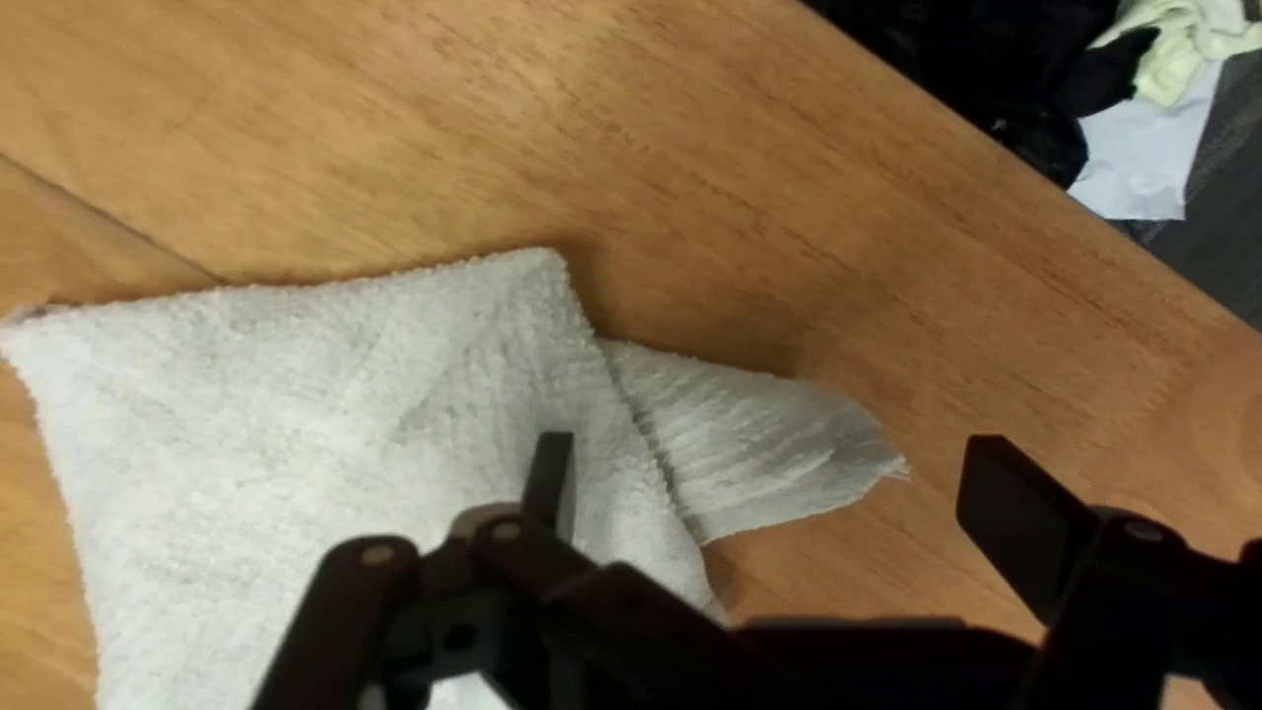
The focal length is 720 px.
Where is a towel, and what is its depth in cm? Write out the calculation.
Position in the image: (296, 434)
Opposite edges: (68, 517), (873, 419)
Size in the image = sqrt((873 - 68)^2 + (517 - 419)^2) = 811 px
Real size ≈ 22.0 cm
Distance = focal length * real size / size in the image = 720 * 22.0 / 811 = 19.5 cm
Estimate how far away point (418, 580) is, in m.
0.107
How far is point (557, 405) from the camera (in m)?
0.191
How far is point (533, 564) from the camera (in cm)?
10.6
